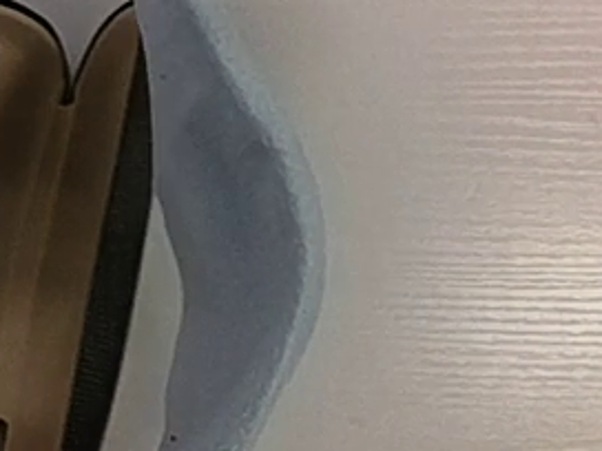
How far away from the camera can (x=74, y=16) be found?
0.266 m

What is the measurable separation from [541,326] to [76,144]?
16.2cm

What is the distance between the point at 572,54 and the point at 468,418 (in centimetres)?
13.1

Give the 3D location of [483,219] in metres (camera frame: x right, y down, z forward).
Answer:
(0.060, -0.001, 0.245)

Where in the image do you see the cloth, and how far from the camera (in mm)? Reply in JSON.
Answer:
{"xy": [231, 215], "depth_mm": 108}

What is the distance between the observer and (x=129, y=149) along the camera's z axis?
199 millimetres

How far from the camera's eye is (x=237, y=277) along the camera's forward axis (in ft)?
0.347

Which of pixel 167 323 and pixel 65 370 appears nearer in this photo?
pixel 65 370

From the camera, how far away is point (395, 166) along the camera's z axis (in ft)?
0.819

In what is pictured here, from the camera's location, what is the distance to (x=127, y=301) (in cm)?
19.5

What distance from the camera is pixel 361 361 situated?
236 millimetres

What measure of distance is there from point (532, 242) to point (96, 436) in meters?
0.149

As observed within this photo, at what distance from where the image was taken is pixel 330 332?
0.782 ft

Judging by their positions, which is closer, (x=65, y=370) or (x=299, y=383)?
(x=65, y=370)

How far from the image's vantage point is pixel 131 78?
20.3 centimetres

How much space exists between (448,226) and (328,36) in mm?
78

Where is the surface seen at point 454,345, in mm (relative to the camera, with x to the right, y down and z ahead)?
(49, 38, 237)

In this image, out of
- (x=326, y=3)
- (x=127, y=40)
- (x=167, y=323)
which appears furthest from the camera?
(x=326, y=3)
